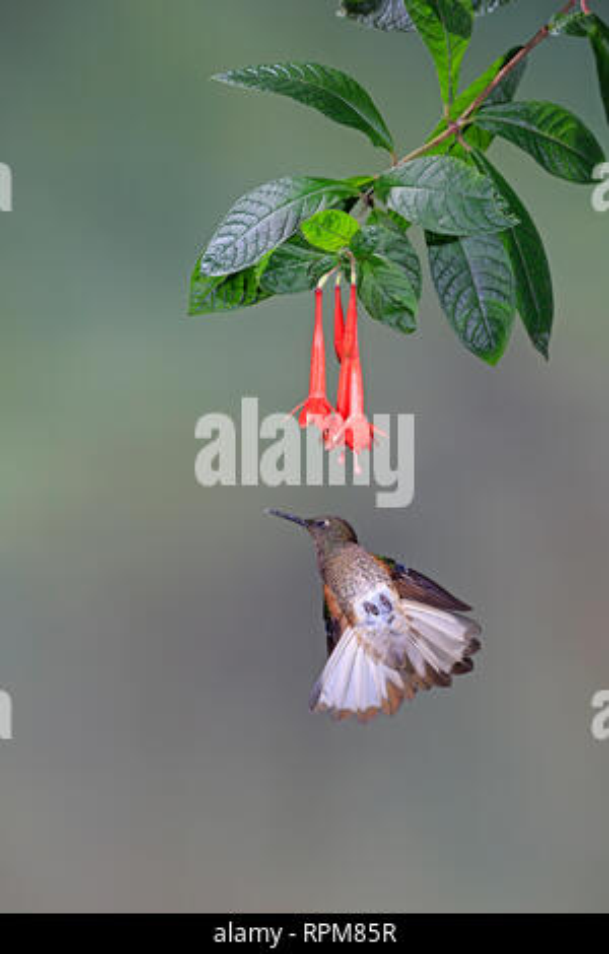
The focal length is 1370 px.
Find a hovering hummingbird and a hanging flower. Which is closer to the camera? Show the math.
Hovering hummingbird: at (382, 628), depth ≈ 52.4 cm
Hanging flower: at (352, 390), depth ≈ 45.0 cm
Compare the depths: 45.0 < 52.4
Closer: hanging flower
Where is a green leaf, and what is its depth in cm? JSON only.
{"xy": [526, 264], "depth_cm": 47.7}
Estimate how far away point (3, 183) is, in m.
0.78
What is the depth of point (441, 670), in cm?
53.2
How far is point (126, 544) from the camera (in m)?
0.79
